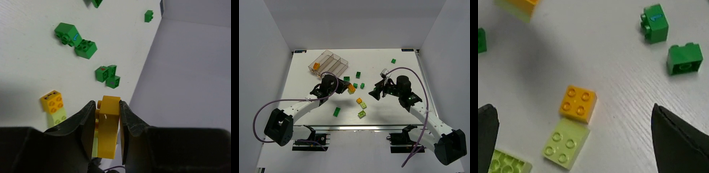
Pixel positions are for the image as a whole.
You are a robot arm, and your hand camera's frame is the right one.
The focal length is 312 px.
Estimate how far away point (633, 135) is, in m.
0.33
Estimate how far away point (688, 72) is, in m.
0.34
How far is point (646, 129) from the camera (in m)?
0.33
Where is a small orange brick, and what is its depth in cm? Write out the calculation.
Location: (578, 103)
Edges: (563, 99), (593, 109)
Size in pixels = √((593 - 563)² + (109 - 99)²) = 32 px
True size ≈ 3.4 cm
Depth = focal length × true size / size in pixels = 312 × 3.4 / 32 = 33.1 cm
